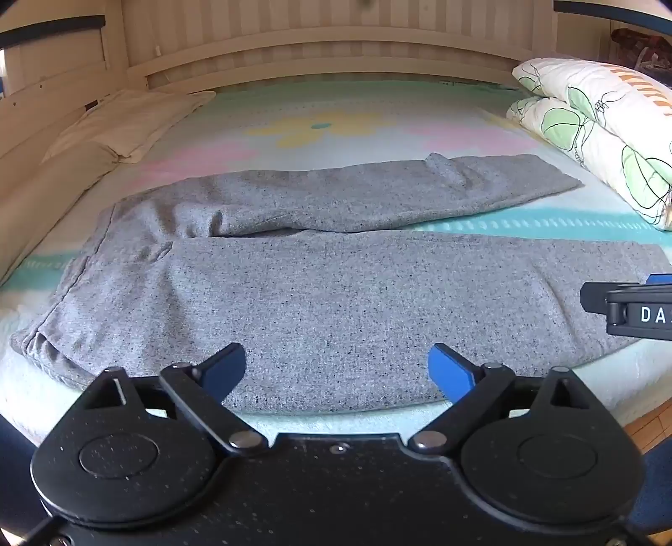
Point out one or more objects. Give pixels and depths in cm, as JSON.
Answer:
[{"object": "grey sweatpants", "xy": [319, 302], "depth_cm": 27.1}, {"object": "cream pillow", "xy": [126, 122], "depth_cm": 72.1}, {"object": "bed", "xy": [378, 122], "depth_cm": 70.5}]

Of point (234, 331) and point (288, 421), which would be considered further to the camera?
point (234, 331)

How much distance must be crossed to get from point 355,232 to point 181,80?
4.181 feet

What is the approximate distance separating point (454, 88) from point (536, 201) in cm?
96.4

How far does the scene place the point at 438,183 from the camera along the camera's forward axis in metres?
0.44

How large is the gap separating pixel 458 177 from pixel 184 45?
4.205 ft

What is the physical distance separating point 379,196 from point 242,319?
0.25 meters

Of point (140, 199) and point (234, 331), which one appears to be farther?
point (140, 199)

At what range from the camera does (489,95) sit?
40.64 inches

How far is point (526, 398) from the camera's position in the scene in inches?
3.35

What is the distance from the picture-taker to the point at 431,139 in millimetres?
608

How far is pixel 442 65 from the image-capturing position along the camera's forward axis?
3.670ft

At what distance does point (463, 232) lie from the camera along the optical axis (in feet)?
1.16

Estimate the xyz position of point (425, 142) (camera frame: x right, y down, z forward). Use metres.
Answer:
(0.169, -0.277, 0.595)

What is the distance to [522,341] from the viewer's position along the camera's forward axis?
22.5 cm

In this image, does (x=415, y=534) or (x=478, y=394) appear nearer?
(x=415, y=534)

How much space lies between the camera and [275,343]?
0.783 ft

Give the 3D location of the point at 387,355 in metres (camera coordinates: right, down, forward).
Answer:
(0.033, 0.058, 0.228)
